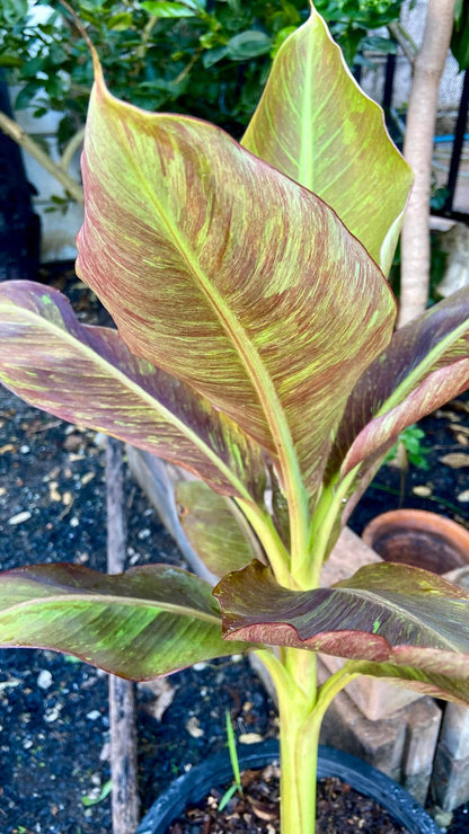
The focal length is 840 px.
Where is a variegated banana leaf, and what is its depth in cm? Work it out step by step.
Position in the image: (230, 278)
Edge pixels: (91, 96), (338, 420)
Apparent span = sqrt((338 - 91)**2 + (420 - 96)**2) = 407 px
True span ~ 37.0 cm
Depth = focal length * true span / apparent span = 840 * 37.0 / 407 = 76.4 cm
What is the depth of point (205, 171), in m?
0.69
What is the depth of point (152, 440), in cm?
109.3
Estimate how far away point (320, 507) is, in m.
1.10
